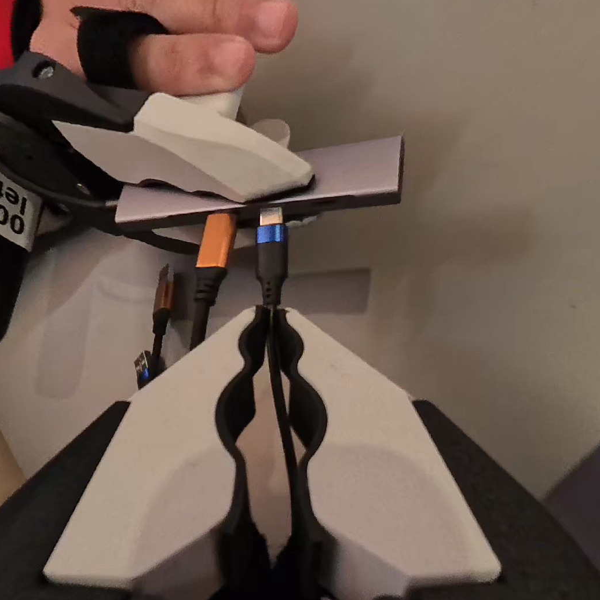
What's the 3D distance the blue-sleeved plug near x=271, y=238 to the flat grey hub near x=358, y=162? 3.5 centimetres
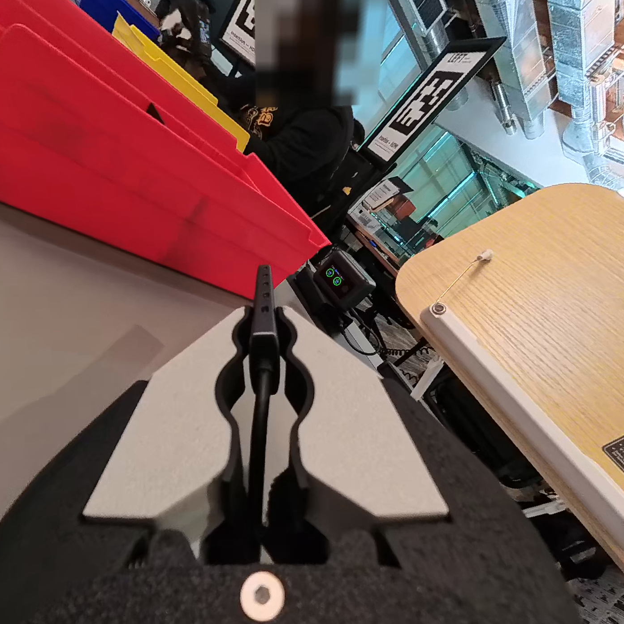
What's the 3D distance the wooden table near x=536, y=336 to the spot at x=561, y=52? 460.8 centimetres
